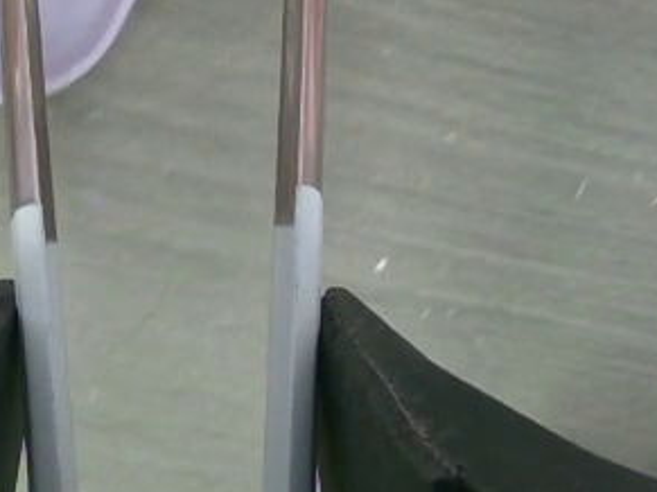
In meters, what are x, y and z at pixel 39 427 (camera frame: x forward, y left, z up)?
(0.134, 0.041, -0.025)

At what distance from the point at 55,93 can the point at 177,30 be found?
0.04 m

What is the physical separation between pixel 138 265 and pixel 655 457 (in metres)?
0.17

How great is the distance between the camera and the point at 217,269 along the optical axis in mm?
279

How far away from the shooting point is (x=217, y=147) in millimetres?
270

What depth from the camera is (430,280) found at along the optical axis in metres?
0.29

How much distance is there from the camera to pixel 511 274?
0.30 m

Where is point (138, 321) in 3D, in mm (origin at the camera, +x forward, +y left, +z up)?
(278, 55, -22)

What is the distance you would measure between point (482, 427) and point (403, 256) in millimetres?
198

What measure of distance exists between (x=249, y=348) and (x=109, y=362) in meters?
0.04

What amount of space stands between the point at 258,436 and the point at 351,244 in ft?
0.21

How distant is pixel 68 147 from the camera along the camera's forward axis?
0.26 metres

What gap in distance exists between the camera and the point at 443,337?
0.30 meters

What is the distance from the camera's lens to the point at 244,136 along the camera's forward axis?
271 millimetres

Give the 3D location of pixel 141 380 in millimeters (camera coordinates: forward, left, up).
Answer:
(283, 55, -39)

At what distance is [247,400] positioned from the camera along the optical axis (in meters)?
0.29

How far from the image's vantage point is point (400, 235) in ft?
0.95

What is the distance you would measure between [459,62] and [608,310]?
0.297ft
